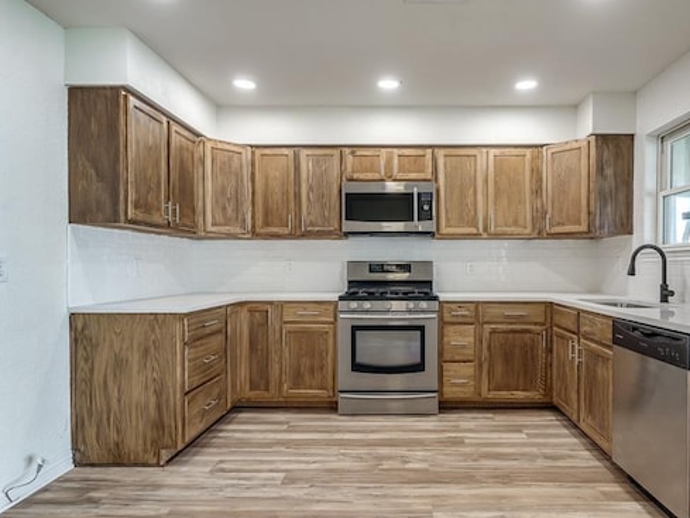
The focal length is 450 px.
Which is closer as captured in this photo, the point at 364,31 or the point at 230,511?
the point at 230,511

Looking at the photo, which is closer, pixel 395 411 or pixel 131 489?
pixel 131 489

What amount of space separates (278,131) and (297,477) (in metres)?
2.80

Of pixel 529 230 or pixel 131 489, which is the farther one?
pixel 529 230

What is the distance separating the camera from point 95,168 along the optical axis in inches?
107

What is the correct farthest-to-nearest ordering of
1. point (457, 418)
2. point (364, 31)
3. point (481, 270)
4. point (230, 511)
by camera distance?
point (481, 270) → point (457, 418) → point (364, 31) → point (230, 511)

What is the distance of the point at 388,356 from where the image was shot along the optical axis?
3553mm

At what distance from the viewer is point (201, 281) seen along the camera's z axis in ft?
14.1

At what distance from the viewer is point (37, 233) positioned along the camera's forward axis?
250 cm

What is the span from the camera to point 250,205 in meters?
3.97

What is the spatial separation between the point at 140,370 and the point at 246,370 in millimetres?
1099

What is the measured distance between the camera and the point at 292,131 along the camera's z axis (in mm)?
4005

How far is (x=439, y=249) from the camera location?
4142 millimetres

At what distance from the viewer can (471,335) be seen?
3562 millimetres

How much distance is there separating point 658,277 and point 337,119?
9.20 feet

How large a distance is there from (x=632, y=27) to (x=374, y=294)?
241 cm

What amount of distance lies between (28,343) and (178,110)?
5.92 feet

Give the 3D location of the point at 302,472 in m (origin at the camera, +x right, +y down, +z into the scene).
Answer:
(-0.23, 1.21, 2.54)

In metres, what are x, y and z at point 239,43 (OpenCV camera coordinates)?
(-0.64, -1.32, 2.85)

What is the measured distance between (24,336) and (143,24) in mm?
1811

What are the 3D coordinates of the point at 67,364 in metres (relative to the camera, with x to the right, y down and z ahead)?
(-1.58, 0.61, 2.67)

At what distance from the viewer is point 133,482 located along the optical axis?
247 centimetres

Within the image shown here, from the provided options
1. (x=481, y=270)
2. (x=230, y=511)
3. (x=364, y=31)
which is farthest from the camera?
(x=481, y=270)
